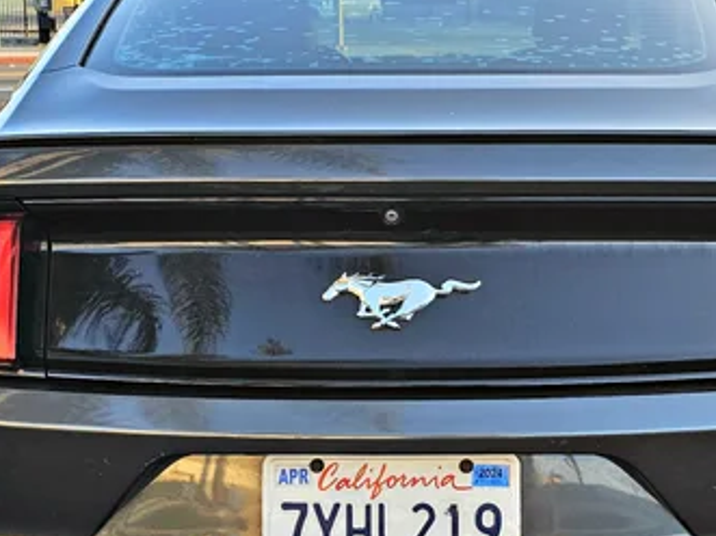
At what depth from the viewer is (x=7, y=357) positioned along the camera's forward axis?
1.93 m

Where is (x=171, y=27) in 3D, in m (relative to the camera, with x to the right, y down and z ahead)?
(-0.39, -0.51, 2.71)

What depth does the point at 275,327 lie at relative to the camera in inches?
73.0

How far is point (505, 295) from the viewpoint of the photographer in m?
1.83

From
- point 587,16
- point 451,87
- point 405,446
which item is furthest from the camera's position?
point 587,16

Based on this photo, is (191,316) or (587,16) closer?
(191,316)

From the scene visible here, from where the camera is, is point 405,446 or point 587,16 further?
point 587,16

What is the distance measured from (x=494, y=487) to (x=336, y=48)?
3.54ft

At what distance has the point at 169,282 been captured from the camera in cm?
189

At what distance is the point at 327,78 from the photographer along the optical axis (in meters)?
2.23

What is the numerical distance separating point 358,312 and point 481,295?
0.60ft

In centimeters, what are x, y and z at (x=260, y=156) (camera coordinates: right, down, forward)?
(-14, -16, 186)

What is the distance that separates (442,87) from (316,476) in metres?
0.71

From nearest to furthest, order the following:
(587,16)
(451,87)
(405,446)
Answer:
(405,446), (451,87), (587,16)

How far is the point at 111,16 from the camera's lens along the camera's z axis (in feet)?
9.15

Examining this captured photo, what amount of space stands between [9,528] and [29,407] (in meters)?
0.20

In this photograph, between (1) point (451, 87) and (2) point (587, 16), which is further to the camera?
(2) point (587, 16)

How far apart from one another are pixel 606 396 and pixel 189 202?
26.5 inches

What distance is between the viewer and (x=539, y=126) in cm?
190

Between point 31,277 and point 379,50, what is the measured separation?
0.95m

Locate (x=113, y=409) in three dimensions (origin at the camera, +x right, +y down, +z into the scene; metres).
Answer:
(-0.36, 0.21, 1.87)

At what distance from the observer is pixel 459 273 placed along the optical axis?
184cm

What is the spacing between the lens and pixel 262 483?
1.84m
